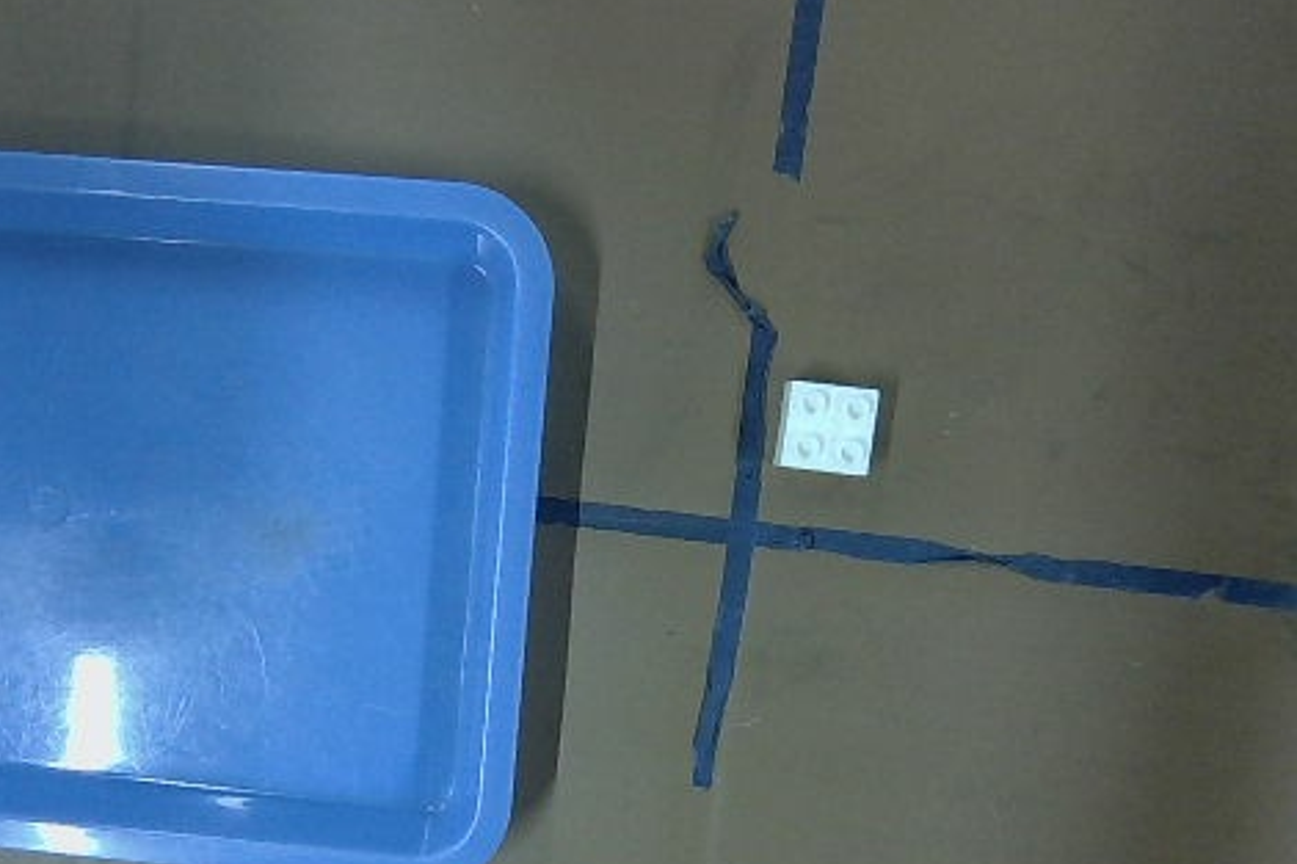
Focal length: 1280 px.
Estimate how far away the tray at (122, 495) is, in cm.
48.9
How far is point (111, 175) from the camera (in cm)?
47.0
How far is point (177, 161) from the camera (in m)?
0.501
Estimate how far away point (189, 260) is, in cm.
49.9
